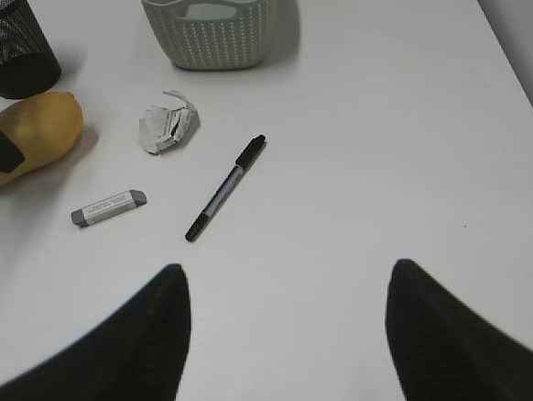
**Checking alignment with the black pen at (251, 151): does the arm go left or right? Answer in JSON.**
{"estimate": "left"}

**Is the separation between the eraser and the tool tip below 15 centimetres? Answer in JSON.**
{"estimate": false}

